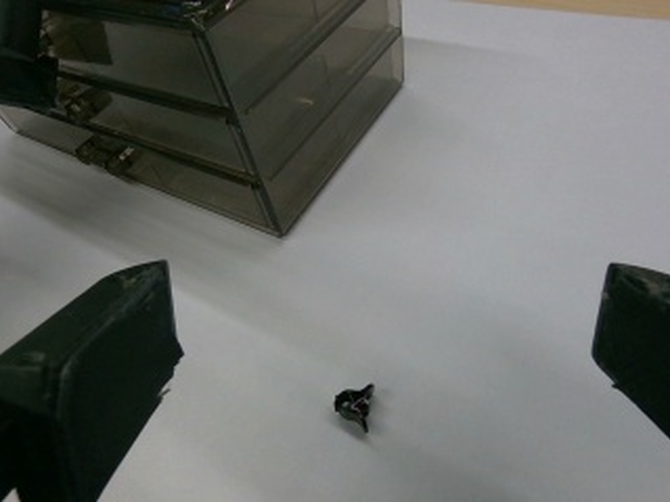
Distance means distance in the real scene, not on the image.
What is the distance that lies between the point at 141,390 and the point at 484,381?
0.124 meters

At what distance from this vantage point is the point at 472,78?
0.271 meters

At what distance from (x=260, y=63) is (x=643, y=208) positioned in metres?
0.172

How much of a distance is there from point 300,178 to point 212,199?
0.047 meters

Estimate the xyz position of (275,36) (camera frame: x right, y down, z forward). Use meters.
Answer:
(-0.022, -0.079, 0.168)

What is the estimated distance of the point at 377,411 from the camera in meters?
0.162

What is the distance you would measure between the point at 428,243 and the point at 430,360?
56mm

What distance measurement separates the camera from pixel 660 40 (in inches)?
10.37

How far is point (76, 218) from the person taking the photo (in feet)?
0.828

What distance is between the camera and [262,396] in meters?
0.173

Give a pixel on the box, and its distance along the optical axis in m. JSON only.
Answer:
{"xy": [246, 95], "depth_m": 0.164}

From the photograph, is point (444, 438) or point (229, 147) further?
point (229, 147)

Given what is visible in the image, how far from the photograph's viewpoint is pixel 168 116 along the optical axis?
19.0 centimetres

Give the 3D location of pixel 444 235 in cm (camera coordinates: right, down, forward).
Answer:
(5.0, -0.7, 20.4)

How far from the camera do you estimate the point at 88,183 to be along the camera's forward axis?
270 millimetres

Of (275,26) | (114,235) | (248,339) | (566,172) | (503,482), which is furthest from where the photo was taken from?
(114,235)

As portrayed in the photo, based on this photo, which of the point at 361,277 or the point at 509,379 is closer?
the point at 509,379

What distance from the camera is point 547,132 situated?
9.18 inches
